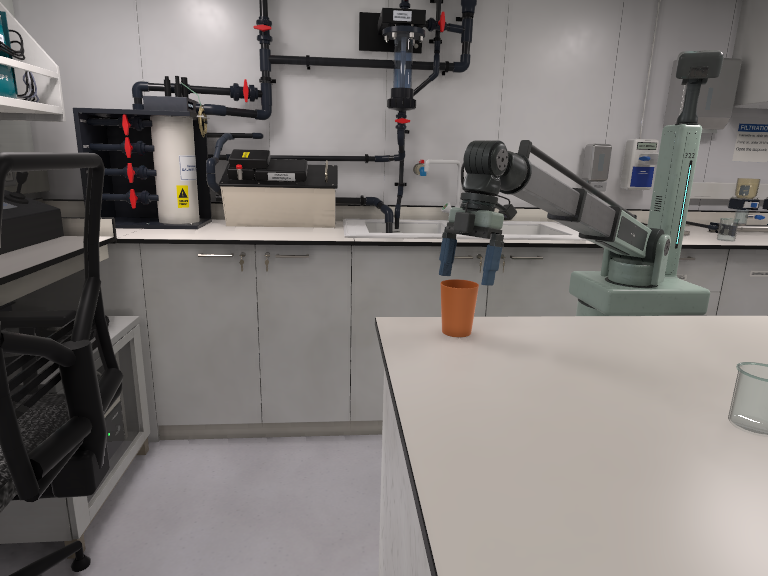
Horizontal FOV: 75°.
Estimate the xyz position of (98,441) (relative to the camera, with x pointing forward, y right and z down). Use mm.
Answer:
(1142, -648, 348)

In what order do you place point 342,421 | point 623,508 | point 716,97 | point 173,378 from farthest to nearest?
point 716,97, point 342,421, point 173,378, point 623,508

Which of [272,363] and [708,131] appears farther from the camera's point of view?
[708,131]

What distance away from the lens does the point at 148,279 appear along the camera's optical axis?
2.055 meters

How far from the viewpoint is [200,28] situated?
2383 mm

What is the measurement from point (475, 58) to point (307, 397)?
1849 millimetres

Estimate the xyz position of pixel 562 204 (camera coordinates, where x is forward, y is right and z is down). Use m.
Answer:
(1.138, 0.404, -0.189)

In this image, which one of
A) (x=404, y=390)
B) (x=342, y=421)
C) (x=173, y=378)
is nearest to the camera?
(x=404, y=390)

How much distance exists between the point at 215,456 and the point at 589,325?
67.15 inches

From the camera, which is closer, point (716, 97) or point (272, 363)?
point (272, 363)

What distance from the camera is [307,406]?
226.2 cm

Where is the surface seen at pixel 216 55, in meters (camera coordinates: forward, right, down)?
(2.418, -0.805, -1.118)

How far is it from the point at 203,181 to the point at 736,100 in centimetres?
274.6

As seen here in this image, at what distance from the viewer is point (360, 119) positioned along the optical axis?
2.552 metres

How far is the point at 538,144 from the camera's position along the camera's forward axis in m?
2.665

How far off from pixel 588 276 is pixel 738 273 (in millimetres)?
1048

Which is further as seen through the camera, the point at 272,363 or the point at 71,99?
the point at 71,99

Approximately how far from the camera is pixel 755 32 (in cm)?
249.0

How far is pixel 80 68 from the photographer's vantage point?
2.380 m

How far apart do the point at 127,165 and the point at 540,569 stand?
91.89 inches

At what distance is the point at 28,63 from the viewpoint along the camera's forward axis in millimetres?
2076

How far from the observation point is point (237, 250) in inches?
81.01

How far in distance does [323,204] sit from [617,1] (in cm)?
179.9
